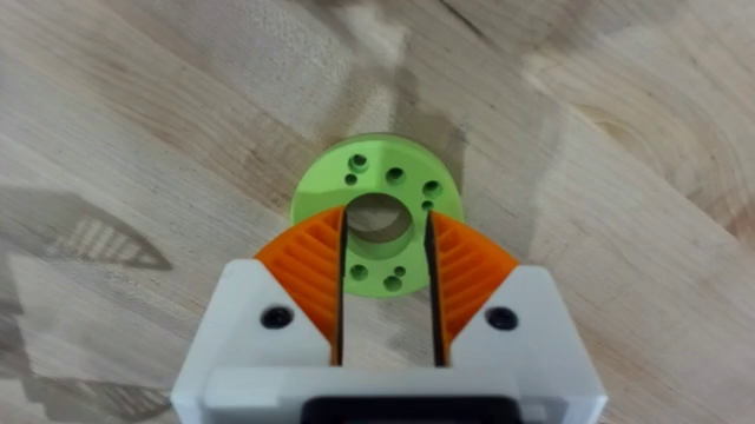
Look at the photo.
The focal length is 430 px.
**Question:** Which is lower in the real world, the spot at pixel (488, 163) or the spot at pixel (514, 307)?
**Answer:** spot at pixel (488, 163)

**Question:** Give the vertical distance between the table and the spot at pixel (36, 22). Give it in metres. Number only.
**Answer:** 0.000

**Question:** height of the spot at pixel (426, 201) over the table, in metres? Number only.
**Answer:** 0.017

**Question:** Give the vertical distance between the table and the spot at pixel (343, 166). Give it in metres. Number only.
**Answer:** 0.021

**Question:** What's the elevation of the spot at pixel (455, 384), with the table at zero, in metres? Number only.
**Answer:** 0.162

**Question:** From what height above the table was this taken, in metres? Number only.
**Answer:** 0.219

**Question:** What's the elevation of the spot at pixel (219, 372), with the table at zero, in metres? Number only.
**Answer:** 0.159

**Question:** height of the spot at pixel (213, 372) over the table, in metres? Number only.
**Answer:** 0.159

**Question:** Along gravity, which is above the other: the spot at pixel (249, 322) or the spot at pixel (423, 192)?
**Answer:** spot at pixel (249, 322)

